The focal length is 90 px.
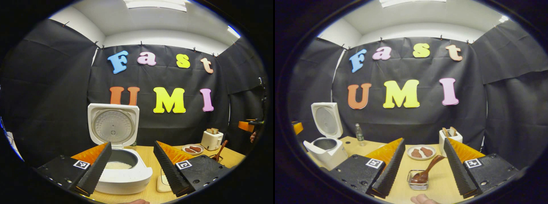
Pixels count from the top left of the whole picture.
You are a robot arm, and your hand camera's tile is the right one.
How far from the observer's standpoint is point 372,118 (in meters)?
0.85

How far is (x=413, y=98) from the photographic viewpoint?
33.58 inches

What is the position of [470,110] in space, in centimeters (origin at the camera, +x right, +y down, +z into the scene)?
(57.9, 9.7, 76.3)

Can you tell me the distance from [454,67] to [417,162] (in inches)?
40.84

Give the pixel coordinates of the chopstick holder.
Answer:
(418, 184)

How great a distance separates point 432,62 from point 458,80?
0.36 m

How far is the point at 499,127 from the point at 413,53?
1.27 metres

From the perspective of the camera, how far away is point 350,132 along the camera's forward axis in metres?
0.80

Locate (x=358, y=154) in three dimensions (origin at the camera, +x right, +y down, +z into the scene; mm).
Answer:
(-407, 424, 476)

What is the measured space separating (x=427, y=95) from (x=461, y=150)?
2.496ft

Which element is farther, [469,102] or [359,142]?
[469,102]

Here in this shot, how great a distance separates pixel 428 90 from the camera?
2.768 feet

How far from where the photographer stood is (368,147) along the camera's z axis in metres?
0.61

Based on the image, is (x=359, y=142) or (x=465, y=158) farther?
(x=359, y=142)

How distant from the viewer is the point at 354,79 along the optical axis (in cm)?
87.2

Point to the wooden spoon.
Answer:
(427, 171)

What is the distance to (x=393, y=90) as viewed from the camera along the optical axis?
0.88 metres

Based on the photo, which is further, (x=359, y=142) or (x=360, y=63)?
(x=360, y=63)

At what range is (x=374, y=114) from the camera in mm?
854

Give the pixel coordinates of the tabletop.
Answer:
[437, 181]
